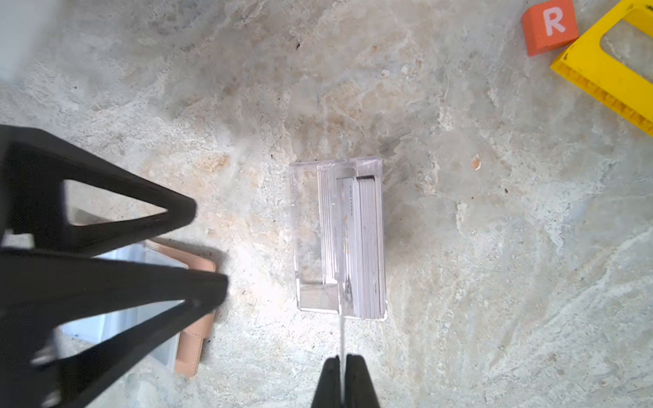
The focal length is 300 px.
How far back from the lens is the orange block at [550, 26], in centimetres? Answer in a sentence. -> Looking through the camera, the orange block at [550, 26] is about 21.4 centimeters away.
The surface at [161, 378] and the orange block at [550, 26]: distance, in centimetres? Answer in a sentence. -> The straight-line distance between the surface at [161, 378] and the orange block at [550, 26] is 45.6 centimeters.
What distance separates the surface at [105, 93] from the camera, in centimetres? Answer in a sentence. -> From the viewpoint of this photo, the surface at [105, 93] is 30.3 centimeters away.
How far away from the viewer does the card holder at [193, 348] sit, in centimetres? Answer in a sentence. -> The camera is separated from the card holder at [193, 348] by 29.4 centimeters.
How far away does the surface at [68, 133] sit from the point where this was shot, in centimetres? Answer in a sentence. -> In camera coordinates, the surface at [68, 133] has a depth of 31.3 centimeters.
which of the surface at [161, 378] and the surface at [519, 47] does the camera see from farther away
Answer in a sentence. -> Looking at the surface at [161, 378] and the surface at [519, 47], the one further back is the surface at [161, 378].
